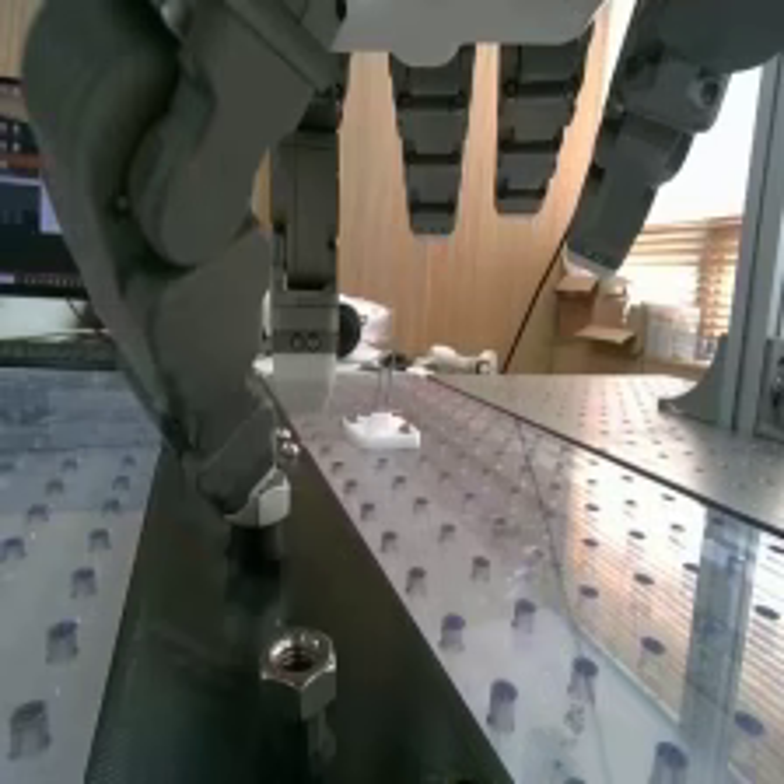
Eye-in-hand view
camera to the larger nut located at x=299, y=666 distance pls Approximately 8.8 centimetres.
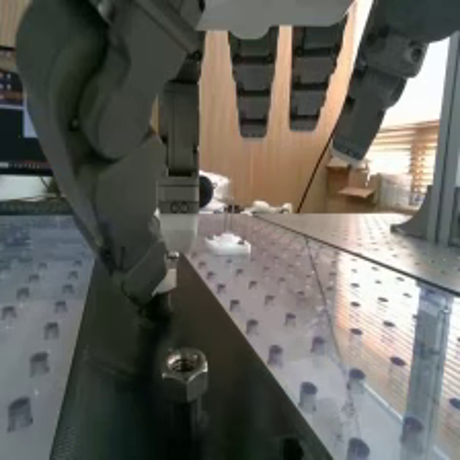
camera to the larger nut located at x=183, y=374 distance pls Approximately 7.7 centimetres.
